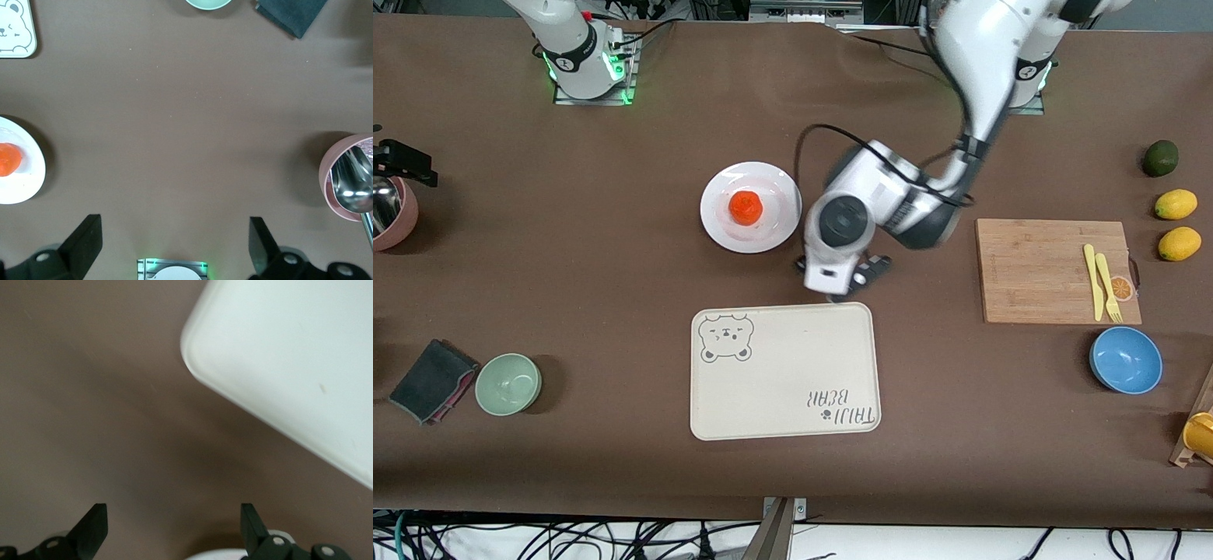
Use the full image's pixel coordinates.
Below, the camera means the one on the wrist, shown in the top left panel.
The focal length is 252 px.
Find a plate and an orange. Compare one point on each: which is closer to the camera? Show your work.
Plate: pixel (14, 191), depth ≈ 60.2 cm
Orange: pixel (1, 159), depth ≈ 53.8 cm
Compare the depths: 53.8 < 60.2
Closer to the camera: orange
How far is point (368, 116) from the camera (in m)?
0.567
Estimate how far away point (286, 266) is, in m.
0.099
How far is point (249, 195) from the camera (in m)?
0.629
